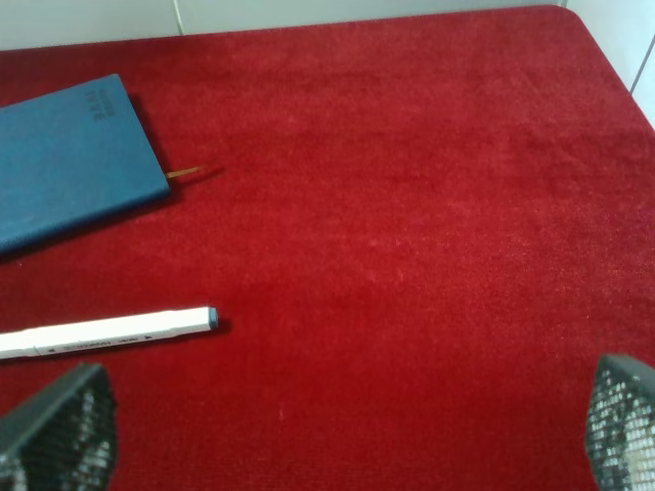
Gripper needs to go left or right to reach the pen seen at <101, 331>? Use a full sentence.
To grasp the pen seen at <101, 331>, the jaws have to slide left.

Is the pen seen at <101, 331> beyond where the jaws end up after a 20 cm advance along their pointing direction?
Yep

